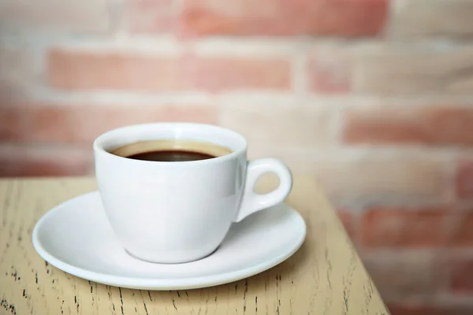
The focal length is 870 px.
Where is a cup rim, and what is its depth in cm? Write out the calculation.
Pixel: (217, 128)
Endpoints: (93, 144), (246, 144)
Size in the image = 246 - 93 = 153 px
Physical size ≈ 8.5 cm
Distance from the camera = focal length * physical size / size in the image = 870 * 8.5 / 153 = 48.3 cm
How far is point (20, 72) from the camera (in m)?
0.717
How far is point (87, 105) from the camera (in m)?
0.731
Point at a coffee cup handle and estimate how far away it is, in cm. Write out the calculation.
Pixel: (263, 198)
Endpoints: (237, 221), (282, 162)
Size in the image = sqrt((282 - 237)^2 + (221 - 162)^2) = 74 px
Physical size ≈ 4.2 cm
Distance from the camera = focal length * physical size / size in the image = 870 * 4.2 / 74 = 49.4 cm
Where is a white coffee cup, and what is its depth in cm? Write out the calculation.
Pixel: (180, 190)
Endpoints: (100, 194), (291, 186)
Size in the image = sqrt((291 - 100)^2 + (194 - 186)^2) = 191 px
Physical size ≈ 10.2 cm
Distance from the camera = focal length * physical size / size in the image = 870 * 10.2 / 191 = 46.5 cm
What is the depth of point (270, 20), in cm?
70.9
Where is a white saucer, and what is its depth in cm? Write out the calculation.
Pixel: (115, 267)
Endpoints: (35, 246), (295, 250)
Size in the image = sqrt((295 - 35)^2 + (250 - 246)^2) = 260 px
Physical size ≈ 14.3 cm
Distance from the camera = focal length * physical size / size in the image = 870 * 14.3 / 260 = 47.9 cm
